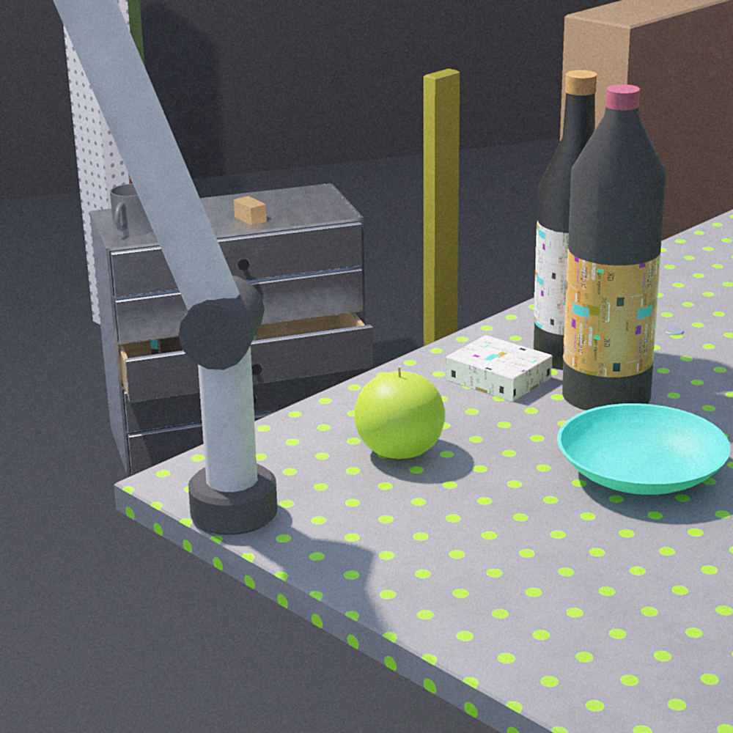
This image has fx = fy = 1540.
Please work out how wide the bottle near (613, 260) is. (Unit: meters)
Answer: Just about 0.09 m.
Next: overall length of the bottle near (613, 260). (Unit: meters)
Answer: Estimated 0.31 m.
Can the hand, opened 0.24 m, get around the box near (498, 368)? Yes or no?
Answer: Yes.
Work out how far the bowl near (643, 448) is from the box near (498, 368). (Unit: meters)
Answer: Roughly 0.18 m.
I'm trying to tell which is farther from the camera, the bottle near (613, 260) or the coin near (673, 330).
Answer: Farther: the coin
